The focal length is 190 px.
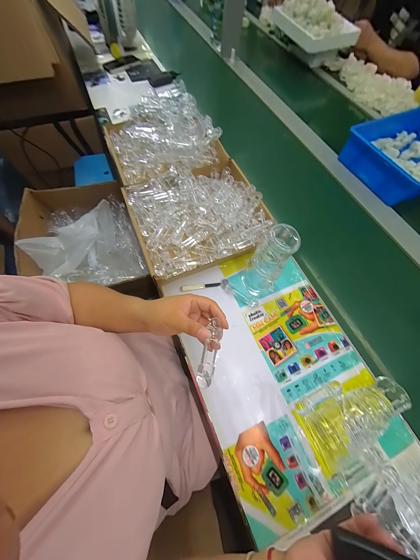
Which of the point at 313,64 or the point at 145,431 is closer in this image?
the point at 145,431

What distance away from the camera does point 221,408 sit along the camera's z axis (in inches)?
14.10

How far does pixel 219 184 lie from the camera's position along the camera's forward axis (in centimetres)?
50.4

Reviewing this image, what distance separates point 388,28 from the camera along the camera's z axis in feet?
3.493

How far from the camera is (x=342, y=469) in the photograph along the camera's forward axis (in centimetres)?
30.5

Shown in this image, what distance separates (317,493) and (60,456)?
15.42 inches

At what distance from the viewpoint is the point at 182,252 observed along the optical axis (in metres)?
0.449

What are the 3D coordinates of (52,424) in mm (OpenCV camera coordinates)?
(-157, 144, 191)

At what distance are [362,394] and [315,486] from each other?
0.170 meters

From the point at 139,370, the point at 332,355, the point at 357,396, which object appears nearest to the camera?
the point at 139,370

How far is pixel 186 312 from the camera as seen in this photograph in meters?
0.284

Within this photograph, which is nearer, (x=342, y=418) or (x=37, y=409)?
(x=37, y=409)

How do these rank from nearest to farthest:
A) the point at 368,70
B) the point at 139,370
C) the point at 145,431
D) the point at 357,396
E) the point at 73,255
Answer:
the point at 145,431 → the point at 139,370 → the point at 357,396 → the point at 73,255 → the point at 368,70

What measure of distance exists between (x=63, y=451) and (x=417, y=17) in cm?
191.9

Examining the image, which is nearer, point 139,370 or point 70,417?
point 70,417

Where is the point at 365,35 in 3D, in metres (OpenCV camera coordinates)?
(0.822, -1.295, 1.014)

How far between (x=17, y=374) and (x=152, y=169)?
0.548 meters

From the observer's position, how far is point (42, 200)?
69.3cm

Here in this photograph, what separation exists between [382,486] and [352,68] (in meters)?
1.507

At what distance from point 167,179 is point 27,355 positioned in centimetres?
45.3

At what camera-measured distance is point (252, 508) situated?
0.309m

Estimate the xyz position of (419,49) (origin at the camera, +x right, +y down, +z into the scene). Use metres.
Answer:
(1.047, -1.153, 0.957)

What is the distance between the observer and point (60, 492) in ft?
0.542
